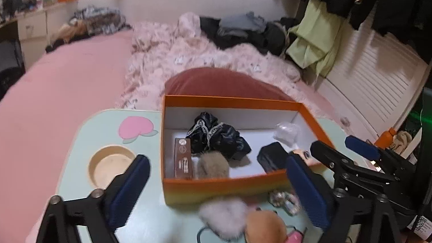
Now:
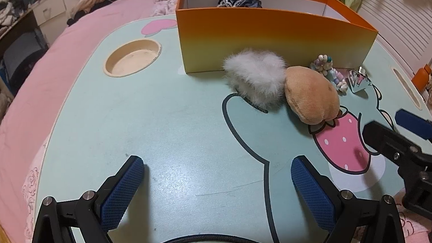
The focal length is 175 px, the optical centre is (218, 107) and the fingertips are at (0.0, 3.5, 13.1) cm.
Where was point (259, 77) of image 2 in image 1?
[226, 228]
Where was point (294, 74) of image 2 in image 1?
[253, 224]
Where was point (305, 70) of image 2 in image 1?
[262, 219]
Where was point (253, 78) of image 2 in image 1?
[222, 228]
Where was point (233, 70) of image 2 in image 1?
[206, 218]
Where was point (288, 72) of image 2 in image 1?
[248, 220]
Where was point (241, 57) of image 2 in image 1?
[213, 208]
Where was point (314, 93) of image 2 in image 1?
[265, 238]
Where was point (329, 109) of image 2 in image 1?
out of view
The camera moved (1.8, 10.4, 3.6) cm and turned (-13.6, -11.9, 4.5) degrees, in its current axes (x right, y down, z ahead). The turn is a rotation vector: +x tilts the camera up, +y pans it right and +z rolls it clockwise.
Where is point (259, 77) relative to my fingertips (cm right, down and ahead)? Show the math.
Match in image 1: (226, 228)
Lens distortion: too large to triangulate
Depth by eye ≈ 12.8 cm
Right of the camera = (x - centre x) * depth / focal length = (259 - 218) * 12.8 / 175 = 3.0 cm
Down from the camera = (y - centre y) * depth / focal length = (77 - 107) * 12.8 / 175 = -2.2 cm
From the fingertips = (right, down, depth) - fingertips = (3.0, -2.2, 12.8) - (0.0, 3.5, 13.1) = (3.0, -5.7, -0.3) cm
Would closing now pinch that exact spot? no
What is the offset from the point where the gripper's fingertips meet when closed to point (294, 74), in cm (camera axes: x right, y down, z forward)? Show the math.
Match in image 1: (253, 224)
Lens distortion: too large to triangulate
Depth by eye ≈ 12.5 cm
Right of the camera ≈ 5.9 cm
Down from the camera ≈ -2.5 cm
From the fingertips = (right, down, depth) - fingertips = (5.9, -2.5, 12.5) - (0.0, 3.5, 13.1) = (5.9, -6.0, -0.6) cm
Would closing now pinch that exact spot? no
